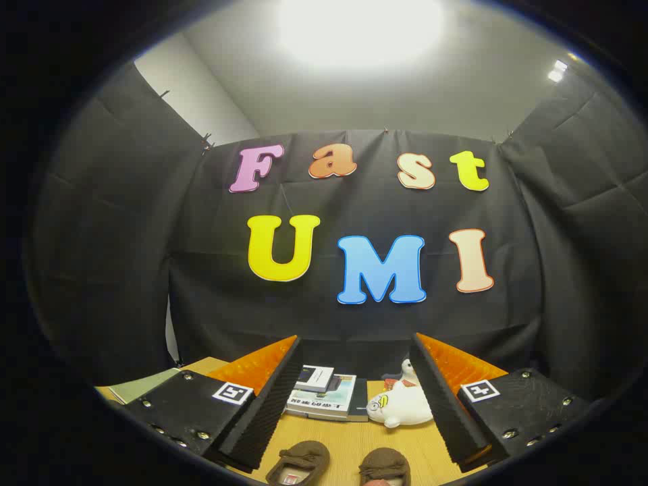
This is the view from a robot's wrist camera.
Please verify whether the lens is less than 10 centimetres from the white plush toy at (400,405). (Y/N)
N
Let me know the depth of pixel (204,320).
90.7 centimetres from the camera.
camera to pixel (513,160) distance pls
It's roughly 77.4 centimetres from the lens.
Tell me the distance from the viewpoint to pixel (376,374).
Depth: 72.0 centimetres.
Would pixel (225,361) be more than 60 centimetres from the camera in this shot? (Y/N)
Y
